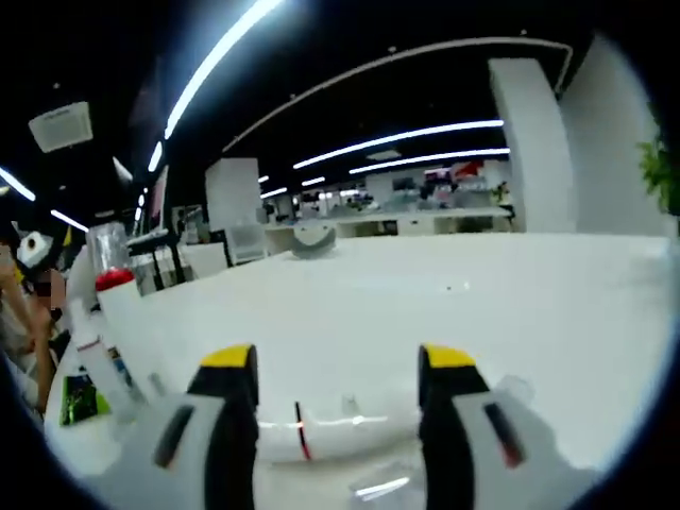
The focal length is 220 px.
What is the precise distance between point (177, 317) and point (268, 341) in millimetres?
229

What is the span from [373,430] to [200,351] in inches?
8.90

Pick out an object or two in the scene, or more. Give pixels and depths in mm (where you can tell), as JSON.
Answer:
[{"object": "white bottle", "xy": [119, 319]}, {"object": "white tube", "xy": [340, 434], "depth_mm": 113}, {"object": "green packet", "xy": [77, 395]}, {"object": "white table", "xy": [447, 308], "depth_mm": 276}]

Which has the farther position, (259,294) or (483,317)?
(259,294)

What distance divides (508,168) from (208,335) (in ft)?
18.563

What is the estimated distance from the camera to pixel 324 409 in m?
0.139

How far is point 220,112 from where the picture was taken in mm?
2615

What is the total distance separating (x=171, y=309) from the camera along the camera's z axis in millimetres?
364

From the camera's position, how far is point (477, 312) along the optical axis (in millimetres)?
245

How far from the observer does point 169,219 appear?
24.48 inches

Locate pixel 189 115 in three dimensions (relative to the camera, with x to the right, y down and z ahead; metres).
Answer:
(-2.287, -2.113, 2.369)

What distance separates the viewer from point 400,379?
0.162 metres

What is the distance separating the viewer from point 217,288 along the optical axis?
1.666 ft

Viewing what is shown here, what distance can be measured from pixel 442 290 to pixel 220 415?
363mm

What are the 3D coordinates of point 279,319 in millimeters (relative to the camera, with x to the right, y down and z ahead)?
(-86, 99, 312)

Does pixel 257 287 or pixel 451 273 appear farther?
pixel 257 287

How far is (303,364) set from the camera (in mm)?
200

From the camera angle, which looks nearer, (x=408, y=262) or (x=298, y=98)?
(x=408, y=262)
